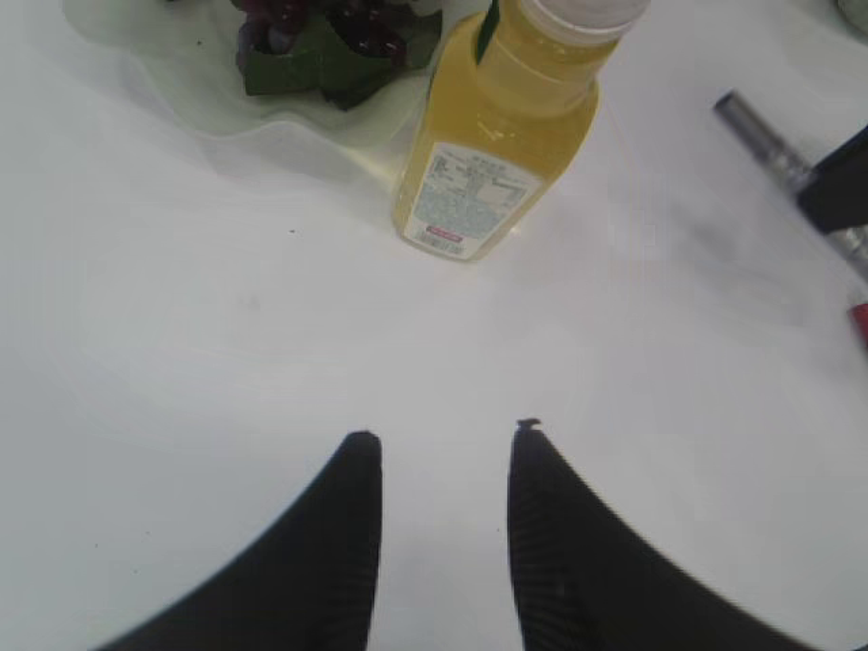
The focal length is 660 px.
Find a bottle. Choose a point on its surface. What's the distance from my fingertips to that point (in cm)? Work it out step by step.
Where the fingertips would meet: at (447, 479), depth ≈ 12.0 cm
Bottle: at (510, 109), depth ≈ 22.4 cm
Ahead = object depth − fingertip depth = 22.4 − 12.0 = 10.4 cm
Right of the fingertips ≈ 2.3 cm
Down from the fingertips ≈ -9.7 cm
Distance = √(ahead² + right² + down²) = √(10.4² + 2.3² + (-9.7)²) = 14.4 cm
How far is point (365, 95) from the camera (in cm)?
35.1
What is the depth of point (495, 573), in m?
0.332
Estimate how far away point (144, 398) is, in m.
0.317
